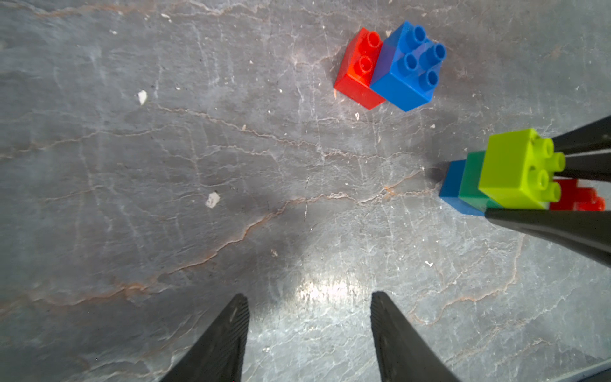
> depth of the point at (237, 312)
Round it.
Roughly 9 cm.
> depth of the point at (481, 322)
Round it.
Roughly 19 cm.
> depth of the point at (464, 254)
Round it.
Roughly 18 cm.
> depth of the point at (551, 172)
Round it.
Roughly 12 cm.
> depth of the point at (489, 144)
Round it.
Roughly 13 cm.
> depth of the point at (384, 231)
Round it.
Roughly 16 cm.
